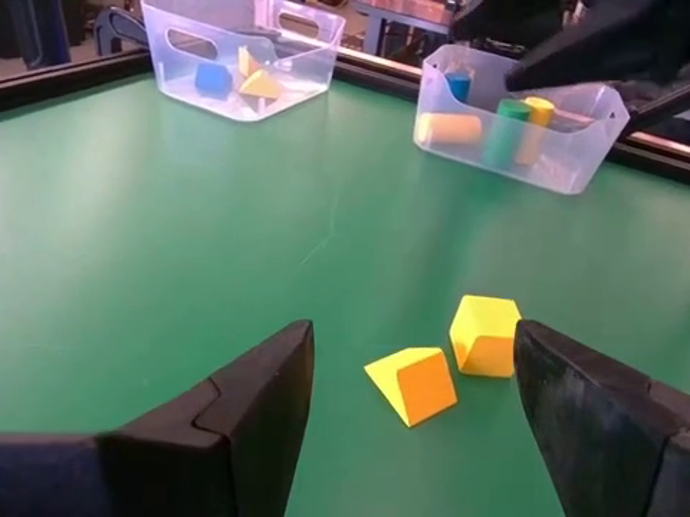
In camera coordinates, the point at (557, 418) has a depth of 8.4 centimeters.
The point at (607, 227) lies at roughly 40.2 centimeters from the camera.
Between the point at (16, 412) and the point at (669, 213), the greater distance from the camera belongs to the point at (669, 213).
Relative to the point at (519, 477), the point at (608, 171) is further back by 31.2 centimeters.
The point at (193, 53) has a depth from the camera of 45.0 centimeters.
